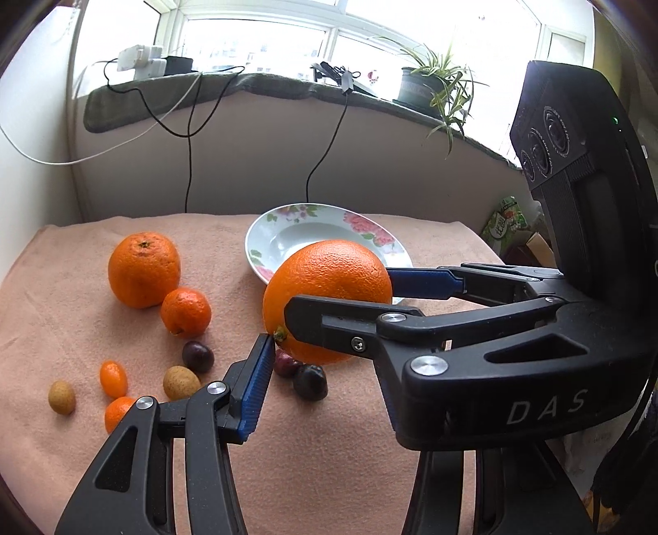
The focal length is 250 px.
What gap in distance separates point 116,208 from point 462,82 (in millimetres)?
831

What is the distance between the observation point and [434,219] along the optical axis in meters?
0.662

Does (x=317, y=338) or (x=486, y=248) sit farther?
(x=486, y=248)

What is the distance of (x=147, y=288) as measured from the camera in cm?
16.8

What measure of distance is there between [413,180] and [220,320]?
1.731 ft

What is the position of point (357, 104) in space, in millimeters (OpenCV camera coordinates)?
(62, -311, 388)

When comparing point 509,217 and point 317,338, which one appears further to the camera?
point 509,217

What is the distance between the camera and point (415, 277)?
147mm

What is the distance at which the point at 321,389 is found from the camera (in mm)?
158

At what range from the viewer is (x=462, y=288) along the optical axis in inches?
5.12

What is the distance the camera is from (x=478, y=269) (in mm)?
127

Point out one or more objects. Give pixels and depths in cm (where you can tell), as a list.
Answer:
- green packet (506, 222): 68.3 cm
- cloth-covered table (329, 473): 12.7 cm
- potted plant (432, 86)
- plate (263, 246): 25.1 cm
- mandarin (186, 312): 16.2 cm

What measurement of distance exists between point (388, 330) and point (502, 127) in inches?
85.74

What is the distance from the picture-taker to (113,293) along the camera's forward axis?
165 millimetres

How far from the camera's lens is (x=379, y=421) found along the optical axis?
159 mm

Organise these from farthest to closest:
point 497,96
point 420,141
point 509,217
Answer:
1. point 497,96
2. point 509,217
3. point 420,141

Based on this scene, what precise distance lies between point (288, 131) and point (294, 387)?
399 millimetres

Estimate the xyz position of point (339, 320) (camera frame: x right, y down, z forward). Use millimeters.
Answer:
(5, 15, 80)
